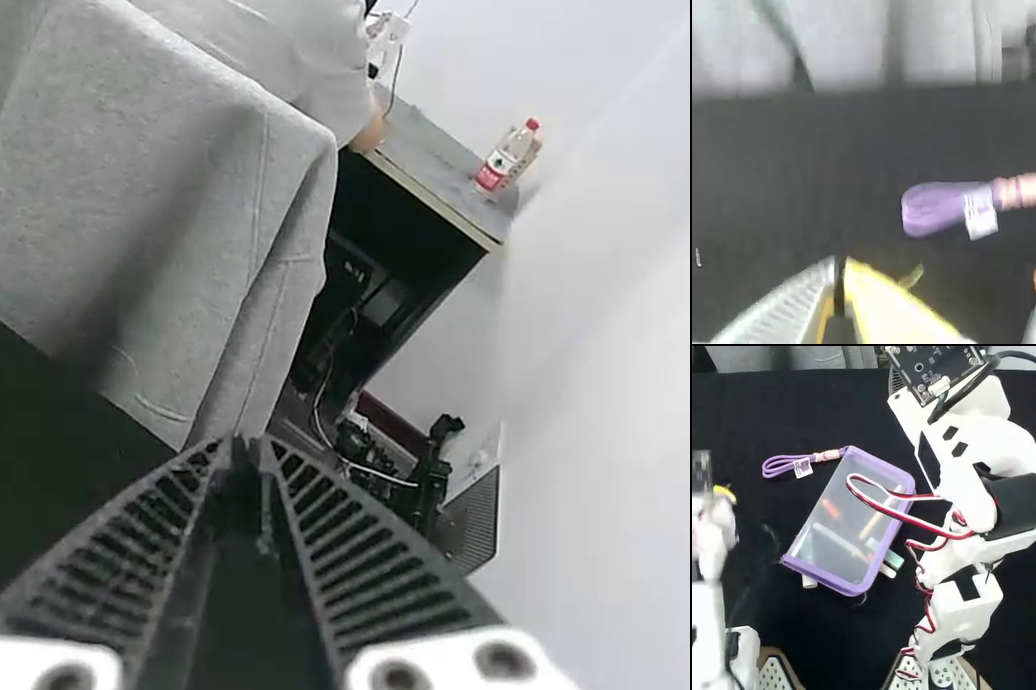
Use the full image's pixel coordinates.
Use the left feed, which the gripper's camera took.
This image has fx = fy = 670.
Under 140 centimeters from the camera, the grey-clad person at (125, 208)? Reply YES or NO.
YES
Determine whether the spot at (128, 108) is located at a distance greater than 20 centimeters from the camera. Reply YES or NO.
YES
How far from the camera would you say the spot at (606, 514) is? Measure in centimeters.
108.8 centimeters
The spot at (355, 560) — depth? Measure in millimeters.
95 millimeters
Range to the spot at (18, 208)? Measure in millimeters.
628 millimeters
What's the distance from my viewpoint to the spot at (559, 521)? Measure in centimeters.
118.8 centimeters
